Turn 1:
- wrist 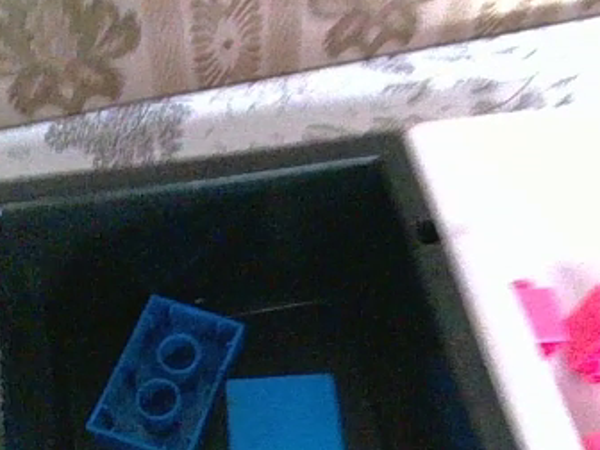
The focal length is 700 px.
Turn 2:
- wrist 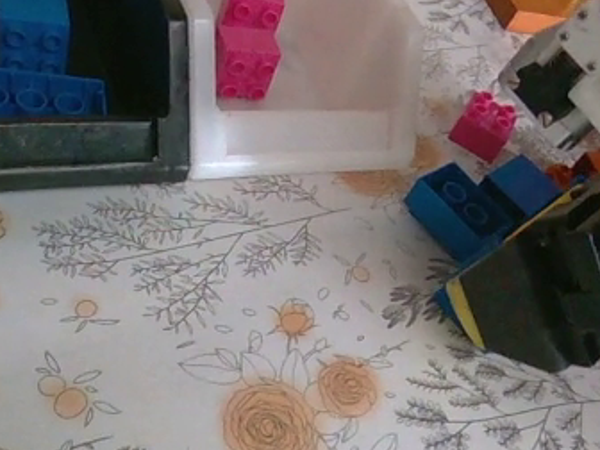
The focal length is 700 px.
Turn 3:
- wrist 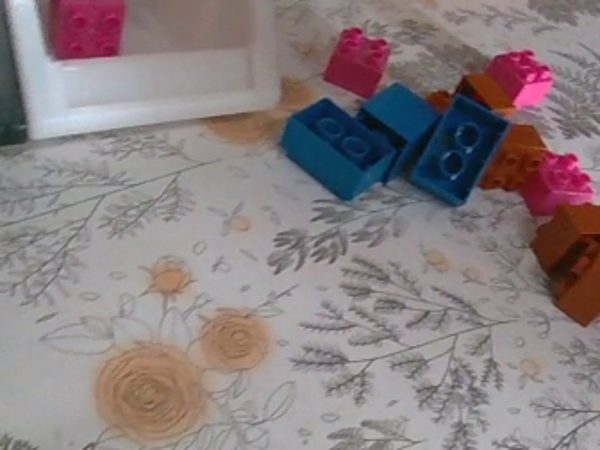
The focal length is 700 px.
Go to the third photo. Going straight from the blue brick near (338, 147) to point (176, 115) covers 8.6 centimeters.
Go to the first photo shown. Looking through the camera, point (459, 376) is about 16.0 centimeters away.
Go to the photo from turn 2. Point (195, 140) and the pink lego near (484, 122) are 20.0 centimeters apart.
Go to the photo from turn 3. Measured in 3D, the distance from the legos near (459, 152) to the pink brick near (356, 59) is 9.0 centimeters.
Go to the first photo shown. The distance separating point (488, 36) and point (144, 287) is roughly 23.6 centimeters.
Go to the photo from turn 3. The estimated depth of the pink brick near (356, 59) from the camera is 41.1 centimeters.
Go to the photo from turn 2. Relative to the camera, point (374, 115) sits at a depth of 35.1 centimeters.
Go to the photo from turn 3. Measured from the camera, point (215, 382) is 25.9 centimeters away.
